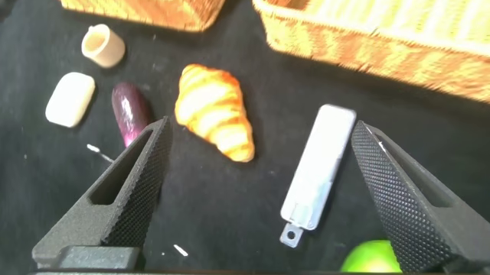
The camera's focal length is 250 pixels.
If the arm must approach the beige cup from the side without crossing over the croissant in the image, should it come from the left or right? Left
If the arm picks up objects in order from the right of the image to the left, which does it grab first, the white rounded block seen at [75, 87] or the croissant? The croissant
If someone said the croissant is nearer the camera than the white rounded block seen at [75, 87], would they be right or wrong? Right
